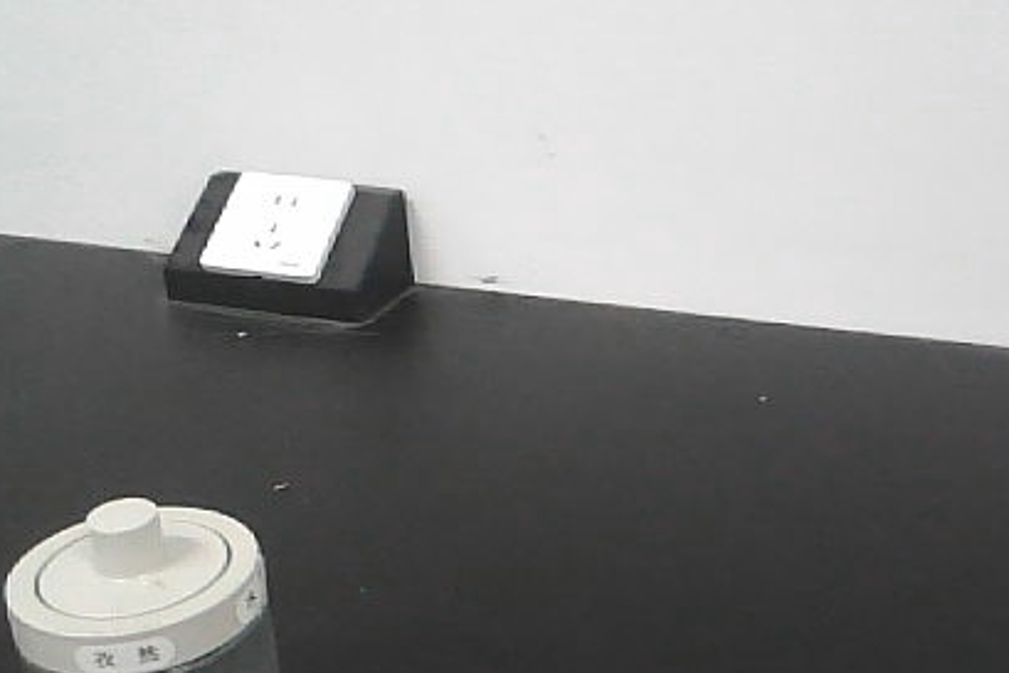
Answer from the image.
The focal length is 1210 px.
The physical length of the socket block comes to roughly 0.154 meters.
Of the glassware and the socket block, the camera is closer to the glassware.
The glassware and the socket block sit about 0.505 meters from each other.
